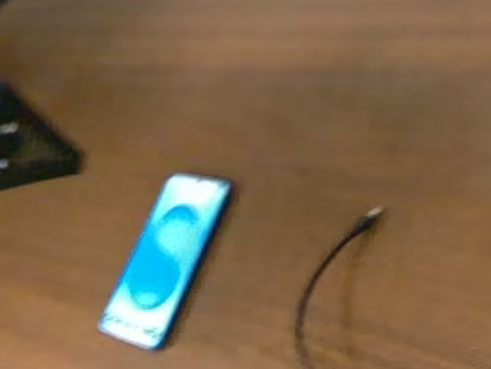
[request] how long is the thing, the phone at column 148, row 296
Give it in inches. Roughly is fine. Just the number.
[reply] 6
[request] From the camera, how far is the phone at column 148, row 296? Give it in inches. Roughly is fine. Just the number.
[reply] 20
